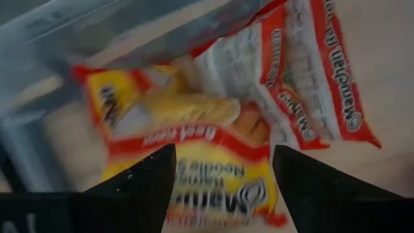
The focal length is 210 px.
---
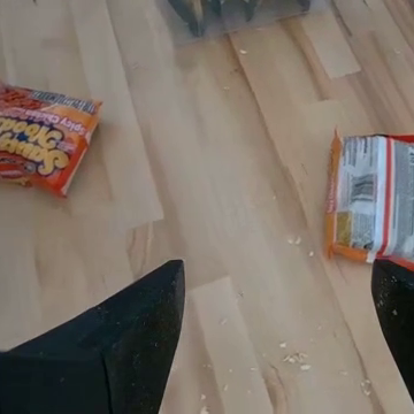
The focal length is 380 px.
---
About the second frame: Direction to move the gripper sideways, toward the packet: right.
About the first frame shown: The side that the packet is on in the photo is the right.
